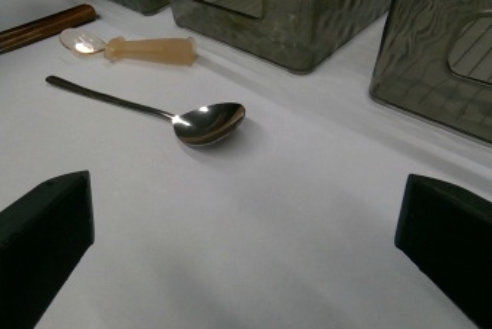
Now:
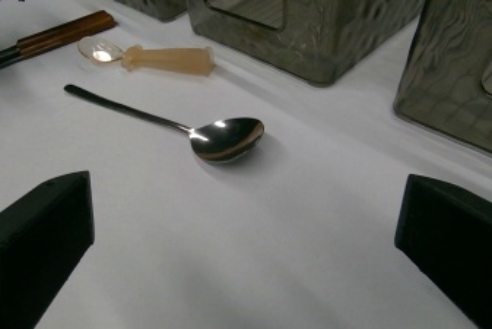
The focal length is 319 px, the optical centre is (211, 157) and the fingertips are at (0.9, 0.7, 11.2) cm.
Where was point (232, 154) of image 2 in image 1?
[214, 137]
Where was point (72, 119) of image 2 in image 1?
[54, 109]
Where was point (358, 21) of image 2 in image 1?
[334, 11]
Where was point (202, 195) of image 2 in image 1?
[185, 177]
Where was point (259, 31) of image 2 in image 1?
[240, 22]
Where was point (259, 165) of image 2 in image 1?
[241, 147]
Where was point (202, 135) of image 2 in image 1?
[185, 120]
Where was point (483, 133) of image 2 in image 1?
[452, 113]
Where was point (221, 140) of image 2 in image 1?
[203, 124]
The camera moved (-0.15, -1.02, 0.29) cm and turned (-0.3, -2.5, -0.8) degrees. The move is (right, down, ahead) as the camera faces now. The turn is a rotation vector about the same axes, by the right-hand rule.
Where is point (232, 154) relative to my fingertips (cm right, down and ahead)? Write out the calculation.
Match in image 1: (214, 137)
Lens distortion: small
With the camera's turn undone = (214, 137) rotated by (0.3, 2.5, 0.8) degrees = (228, 135)
Parallax in y = 135 − 154 = -19 px
Pixels from centre = 135 − 157 = -22 px
Depth = (focal length × move down − pixels from centre × move ahead) / parallax = (319 × (-1.02) − (-22) × 0.29) / (-19) = (-325.38 − (-6.38)) / (-19) = -319 / (-19) = 16.8 cm
Right of the camera = (x − centre x) × depth / focal length = (232 − 211) × 16.8 / 319 = 1.1 cm
Down from the camera = (y − centre y) × depth / focal length = (154 − 157) × 16.8 / 319 = -0.2 cm
From the fingertips = (right, down, depth) − fingertips = (1.1, -0.2, 16.8) − (0.9, 0.7, 11.2) = (0.2, -0.9, 5.6) cm
Between the fingers? no
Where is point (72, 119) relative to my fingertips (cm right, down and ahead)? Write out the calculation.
Match in image 1: (54, 109)
Lens distortion: small
With the camera's turn undone = (54, 109) rotated by (0.3, 2.5, 0.8) degrees = (71, 106)
Parallax in y = 106 − 119 = -13 px
Pixels from centre = 106 − 157 = -51 px
Depth = (focal length × move down − pixels from centre × move ahead) / parallax = (319 × (-1.02) − (-51) × 0.29) / (-13) = (-325.38 − (-14.79)) / (-13) = -310.59 / (-13) = 23.9 cm
Right of the camera = (x − centre x) × depth / focal length = (72 − 211) × 23.9 / 319 = -10.4 cm
Down from the camera = (y − centre y) × depth / focal length = (119 − 157) × 23.9 / 319 = -2.8 cm
From the fingertips = (right, down, depth) − fingertips = (-10.4, -2.8, 23.9) − (0.9, 0.7, 11.2) = (-11.3, -3.5, 12.7) cm
Between the fingers? no
